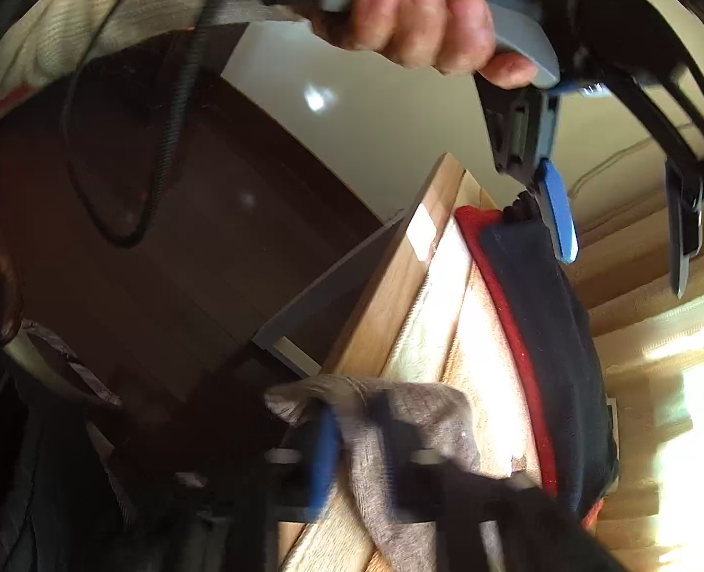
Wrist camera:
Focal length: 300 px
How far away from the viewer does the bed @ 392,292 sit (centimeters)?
Roughly 20.2 centimeters.

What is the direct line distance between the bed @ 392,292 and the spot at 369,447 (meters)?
Somewhere around 0.112 meters.

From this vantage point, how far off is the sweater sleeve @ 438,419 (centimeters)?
14.2 centimeters, roughly.

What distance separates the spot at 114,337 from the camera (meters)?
Roughly 0.605 meters from the viewpoint.

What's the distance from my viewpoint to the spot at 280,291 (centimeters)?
Roughly 96.4 centimeters from the viewpoint.

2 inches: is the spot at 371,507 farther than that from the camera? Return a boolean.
true

